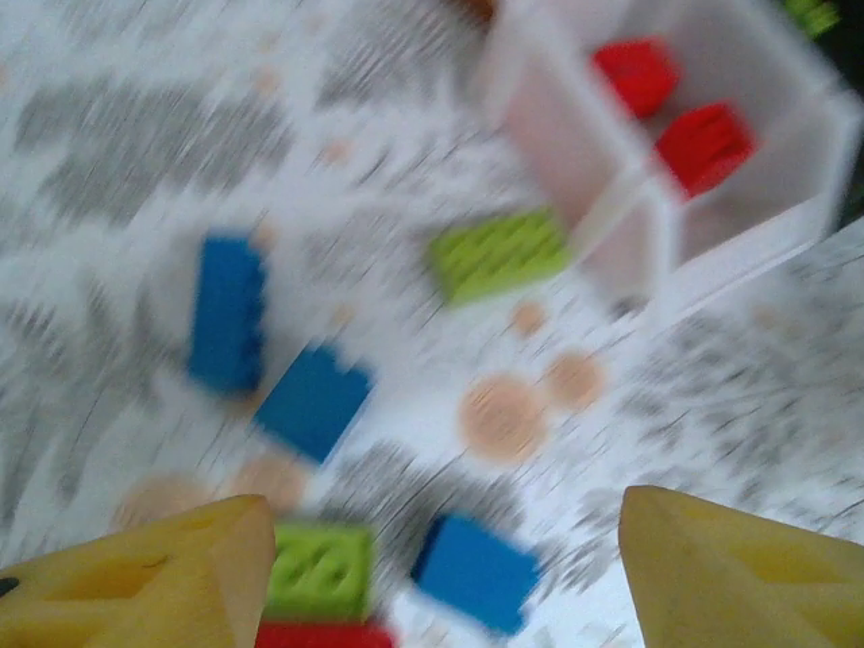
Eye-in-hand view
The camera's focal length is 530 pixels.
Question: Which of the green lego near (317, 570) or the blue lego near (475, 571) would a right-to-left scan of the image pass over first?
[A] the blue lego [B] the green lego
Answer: [A] the blue lego

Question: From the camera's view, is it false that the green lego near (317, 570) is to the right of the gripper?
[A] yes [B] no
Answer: [A] yes

